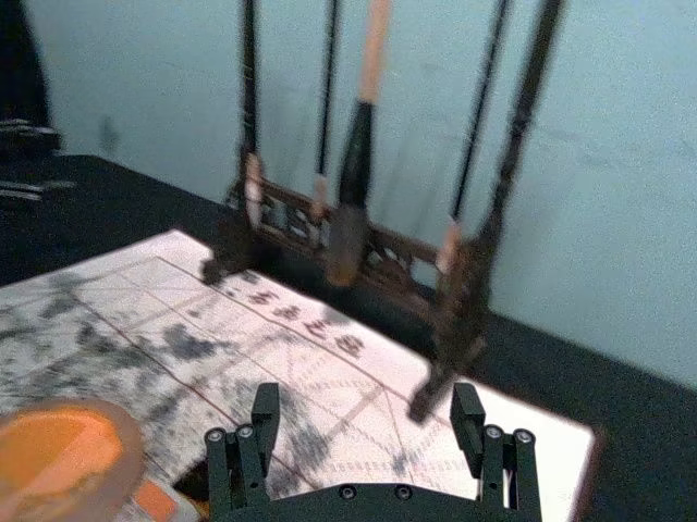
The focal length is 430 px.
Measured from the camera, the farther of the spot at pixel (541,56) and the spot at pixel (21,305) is the spot at pixel (21,305).
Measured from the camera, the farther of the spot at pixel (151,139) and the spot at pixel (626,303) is the spot at pixel (151,139).
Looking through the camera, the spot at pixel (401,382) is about 0.33 m away.
